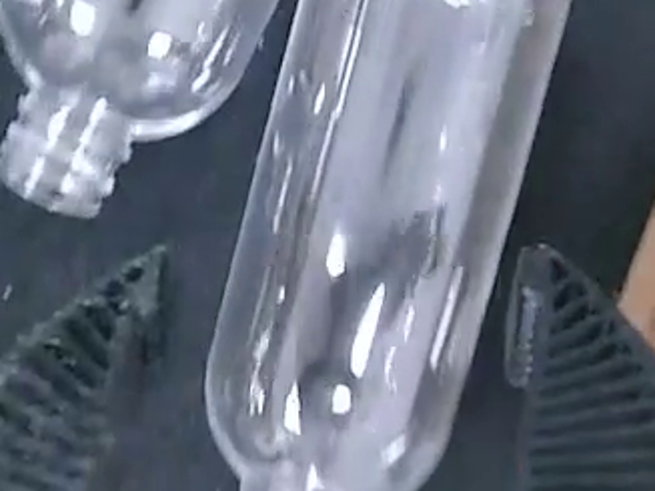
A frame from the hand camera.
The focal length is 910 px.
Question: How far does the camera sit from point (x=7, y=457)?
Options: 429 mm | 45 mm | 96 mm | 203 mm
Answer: 96 mm

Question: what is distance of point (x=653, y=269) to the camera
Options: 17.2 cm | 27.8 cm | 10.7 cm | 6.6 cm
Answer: 17.2 cm

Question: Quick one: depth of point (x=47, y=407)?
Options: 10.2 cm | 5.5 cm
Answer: 10.2 cm

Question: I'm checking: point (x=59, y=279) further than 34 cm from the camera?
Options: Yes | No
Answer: No

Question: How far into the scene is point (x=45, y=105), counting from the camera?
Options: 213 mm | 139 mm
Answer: 139 mm

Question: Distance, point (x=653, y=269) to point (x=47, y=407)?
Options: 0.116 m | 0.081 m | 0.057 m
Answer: 0.116 m

